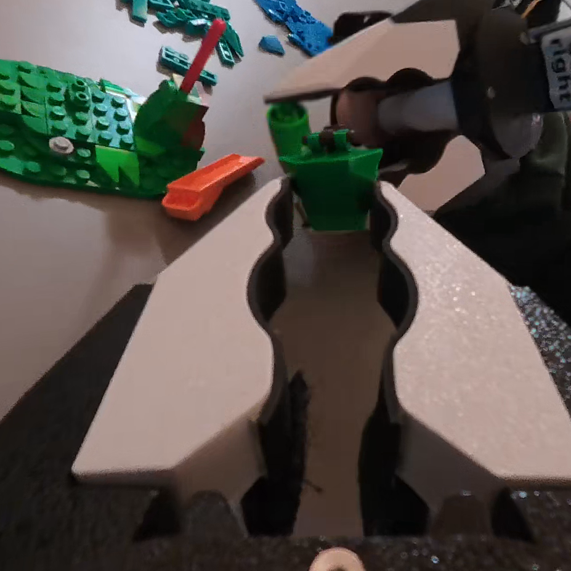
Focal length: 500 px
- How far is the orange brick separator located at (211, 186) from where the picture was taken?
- 20.6 centimetres.
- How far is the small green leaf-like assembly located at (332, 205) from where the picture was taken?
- 14.3 centimetres.
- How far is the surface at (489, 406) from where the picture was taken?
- 7.1 centimetres.
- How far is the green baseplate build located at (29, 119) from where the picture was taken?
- 18.3 centimetres.
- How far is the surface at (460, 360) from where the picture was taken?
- 7.8 centimetres.
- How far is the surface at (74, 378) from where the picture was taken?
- 8.1 centimetres.
